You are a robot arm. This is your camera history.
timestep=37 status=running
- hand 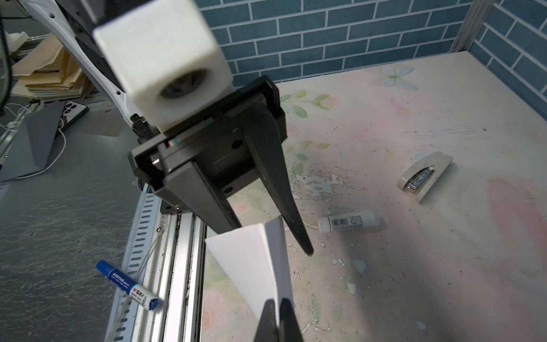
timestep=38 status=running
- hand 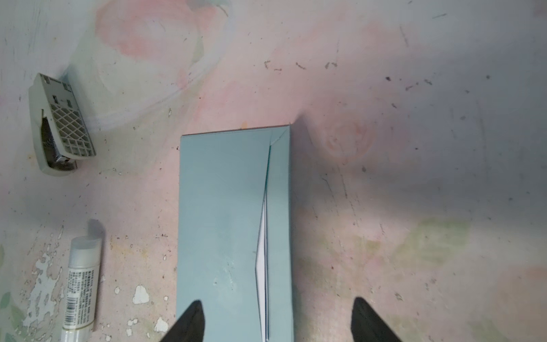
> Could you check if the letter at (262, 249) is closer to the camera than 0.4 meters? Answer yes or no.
yes
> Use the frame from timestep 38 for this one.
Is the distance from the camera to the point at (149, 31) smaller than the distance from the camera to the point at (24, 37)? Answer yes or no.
yes
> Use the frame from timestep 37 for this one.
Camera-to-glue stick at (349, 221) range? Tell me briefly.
The depth is 0.372 meters.
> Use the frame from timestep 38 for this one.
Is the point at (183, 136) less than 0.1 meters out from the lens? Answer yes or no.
no
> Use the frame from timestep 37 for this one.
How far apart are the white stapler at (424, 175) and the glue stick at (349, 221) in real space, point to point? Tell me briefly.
They're about 0.164 meters apart.
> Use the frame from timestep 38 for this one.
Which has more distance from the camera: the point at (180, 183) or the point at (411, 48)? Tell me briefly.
It would be the point at (180, 183).
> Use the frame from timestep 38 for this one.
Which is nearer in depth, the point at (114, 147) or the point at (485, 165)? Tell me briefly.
The nearer one is the point at (485, 165).
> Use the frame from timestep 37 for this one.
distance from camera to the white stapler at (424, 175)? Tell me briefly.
Maybe 0.405 meters.
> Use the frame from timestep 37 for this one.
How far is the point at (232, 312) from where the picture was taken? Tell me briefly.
It's 0.335 meters away.
